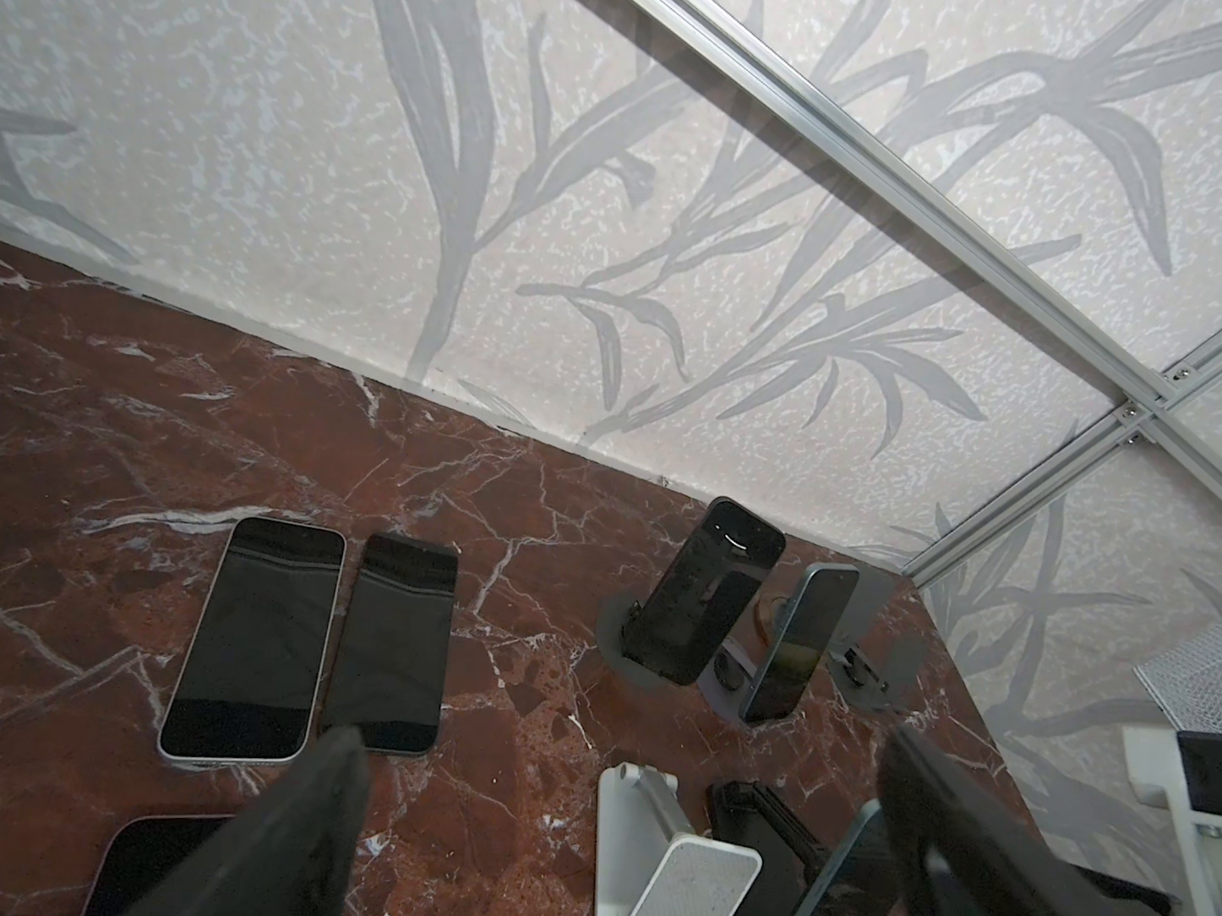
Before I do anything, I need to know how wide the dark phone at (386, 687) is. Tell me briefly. Just about 7.1 cm.
